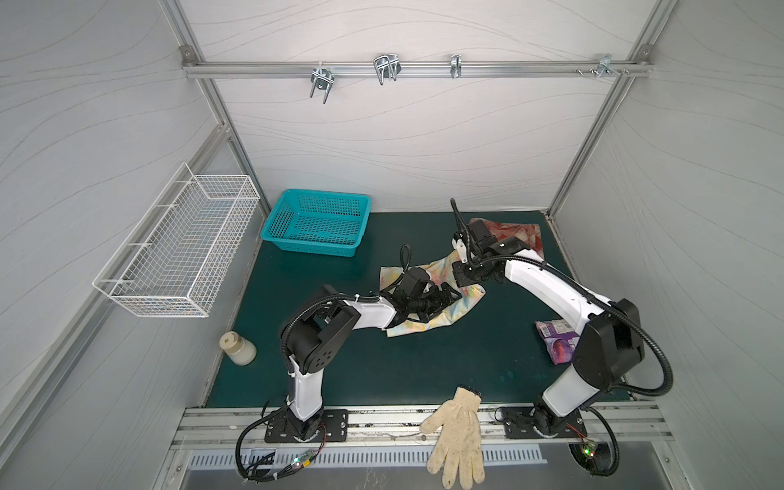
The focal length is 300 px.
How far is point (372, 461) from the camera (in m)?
0.710
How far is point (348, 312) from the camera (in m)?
0.518
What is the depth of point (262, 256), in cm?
110.3
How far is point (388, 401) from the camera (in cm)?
79.4
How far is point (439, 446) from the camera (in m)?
0.719
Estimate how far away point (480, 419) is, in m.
0.765
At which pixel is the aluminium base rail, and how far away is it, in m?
(202, 426), 0.764 m
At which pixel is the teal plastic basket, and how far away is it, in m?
(315, 222), 1.205 m
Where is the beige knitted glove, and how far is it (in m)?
(457, 448), 0.719 m
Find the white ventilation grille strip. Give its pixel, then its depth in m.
(492, 454), 0.720 m
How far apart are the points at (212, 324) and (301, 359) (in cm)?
57.6
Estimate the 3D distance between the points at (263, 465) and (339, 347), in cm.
45.6
